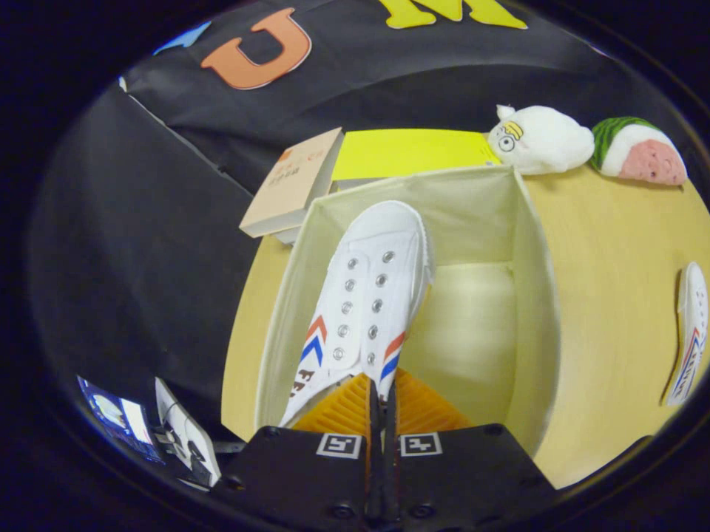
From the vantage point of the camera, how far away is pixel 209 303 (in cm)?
69.0

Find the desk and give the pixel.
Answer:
[613,244]

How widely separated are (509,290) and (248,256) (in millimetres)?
811

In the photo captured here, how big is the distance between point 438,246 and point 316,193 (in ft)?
0.65

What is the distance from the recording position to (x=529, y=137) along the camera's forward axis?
22.2 cm

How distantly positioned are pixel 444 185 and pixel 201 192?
0.77 m

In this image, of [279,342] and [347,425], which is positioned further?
[279,342]

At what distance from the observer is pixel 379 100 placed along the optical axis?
0.44 metres

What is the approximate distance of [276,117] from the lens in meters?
0.50

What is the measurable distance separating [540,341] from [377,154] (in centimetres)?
35.6

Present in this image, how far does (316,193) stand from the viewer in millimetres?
338

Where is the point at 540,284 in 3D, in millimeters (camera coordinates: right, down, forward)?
(122, 14, 122)

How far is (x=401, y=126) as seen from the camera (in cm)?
50.0

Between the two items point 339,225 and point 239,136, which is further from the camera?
point 239,136

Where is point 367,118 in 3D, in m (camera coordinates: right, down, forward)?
(0.019, -0.431, 0.494)

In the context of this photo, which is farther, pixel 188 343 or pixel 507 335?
pixel 188 343

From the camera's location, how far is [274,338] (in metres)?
0.17

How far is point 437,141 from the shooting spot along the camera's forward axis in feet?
1.12

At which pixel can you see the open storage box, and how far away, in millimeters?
(532, 295), 147 millimeters
